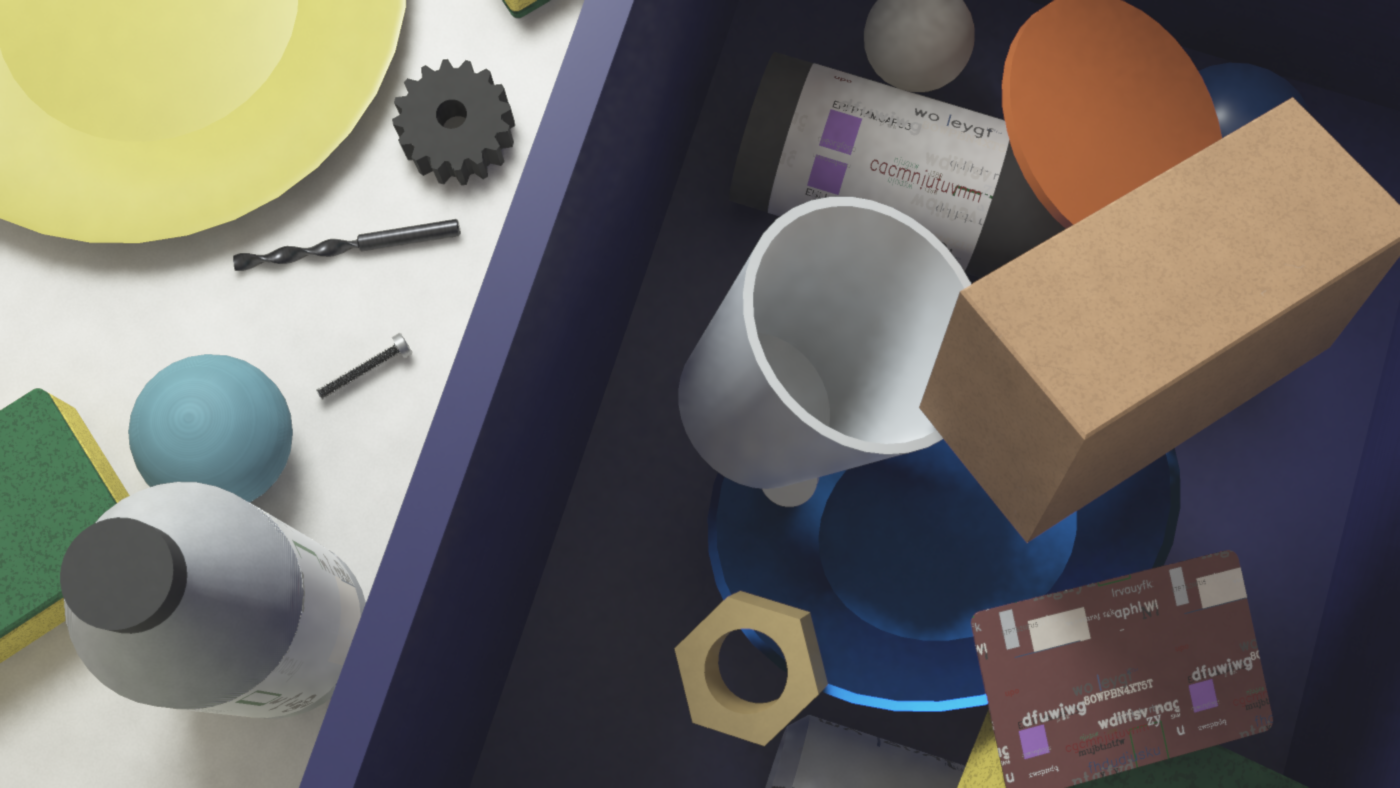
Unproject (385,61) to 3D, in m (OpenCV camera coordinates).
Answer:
(-0.120, -0.127, 0.659)

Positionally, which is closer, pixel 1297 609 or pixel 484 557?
pixel 484 557

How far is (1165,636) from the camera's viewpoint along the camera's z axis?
499 mm

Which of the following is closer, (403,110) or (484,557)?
(484,557)

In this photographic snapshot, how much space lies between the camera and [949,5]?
1.998 ft

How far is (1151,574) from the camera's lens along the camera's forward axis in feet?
1.64

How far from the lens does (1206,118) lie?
1.984ft

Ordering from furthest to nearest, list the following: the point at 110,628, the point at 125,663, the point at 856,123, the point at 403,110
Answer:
the point at 403,110 → the point at 856,123 → the point at 125,663 → the point at 110,628

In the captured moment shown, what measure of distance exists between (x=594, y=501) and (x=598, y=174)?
0.19 m

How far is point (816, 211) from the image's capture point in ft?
1.64

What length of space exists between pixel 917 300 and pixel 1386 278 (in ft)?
0.77

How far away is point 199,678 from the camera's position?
49.4 cm

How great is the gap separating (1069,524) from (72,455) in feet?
1.13

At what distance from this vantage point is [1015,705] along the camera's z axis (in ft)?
1.59

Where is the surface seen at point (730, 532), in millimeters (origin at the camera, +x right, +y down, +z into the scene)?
(10, 45, 566)

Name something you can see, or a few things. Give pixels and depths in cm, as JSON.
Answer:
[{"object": "gear", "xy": [444, 104], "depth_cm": 65.8}]

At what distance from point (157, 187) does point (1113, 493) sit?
0.37 meters

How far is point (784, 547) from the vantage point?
0.57 metres
